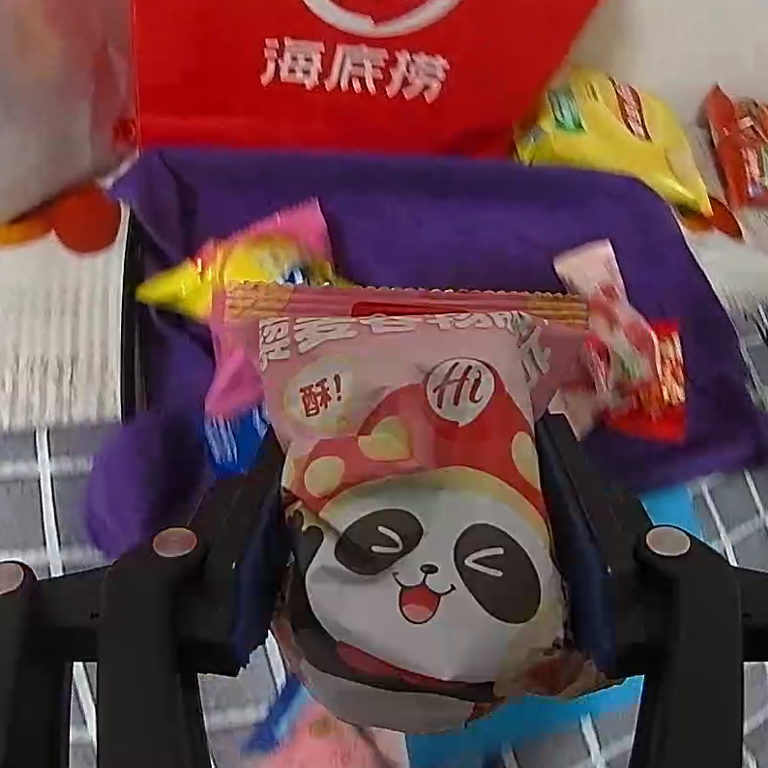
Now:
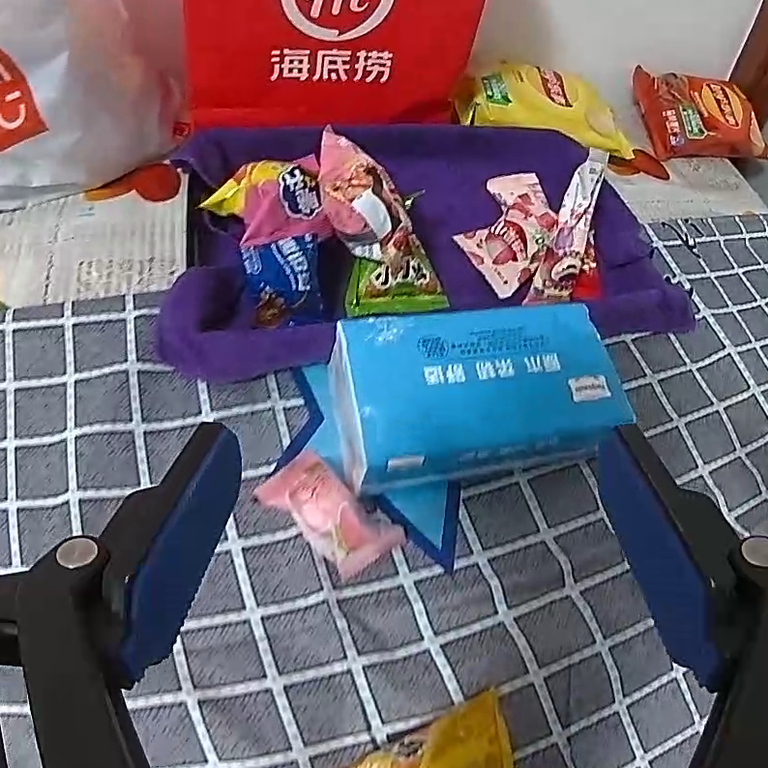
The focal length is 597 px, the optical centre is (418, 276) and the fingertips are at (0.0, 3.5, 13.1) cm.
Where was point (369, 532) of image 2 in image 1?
out of view
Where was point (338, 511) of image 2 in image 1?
out of view
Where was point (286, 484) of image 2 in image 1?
[291, 763]
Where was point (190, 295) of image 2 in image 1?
[128, 468]
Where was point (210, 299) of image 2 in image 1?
[159, 476]
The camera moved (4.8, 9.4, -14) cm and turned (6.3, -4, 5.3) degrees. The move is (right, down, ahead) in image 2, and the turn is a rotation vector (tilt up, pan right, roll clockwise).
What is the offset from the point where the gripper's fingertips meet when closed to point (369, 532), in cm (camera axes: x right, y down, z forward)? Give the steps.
Same point in image 1: out of view, so can't triangulate
Estimated depth ≈ 27.0 cm
Right of the camera ≈ -2.4 cm
Down from the camera ≈ 12.4 cm
From the fingertips = (right, down, depth) - fingertips = (-2.4, 12.4, 27.0) - (0.0, 3.5, 13.1) = (-2.4, 8.9, 13.9) cm
Between the fingers? no
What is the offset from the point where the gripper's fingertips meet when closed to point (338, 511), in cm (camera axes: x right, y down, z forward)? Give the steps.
Same point in image 1: out of view, so can't triangulate
Estimated depth ≈ 27.0 cm
Right of the camera ≈ -3.8 cm
Down from the camera ≈ 11.3 cm
From the fingertips = (right, down, depth) - fingertips = (-3.8, 11.3, 27.0) - (0.0, 3.5, 13.1) = (-3.8, 7.8, 13.9) cm
Between the fingers? no
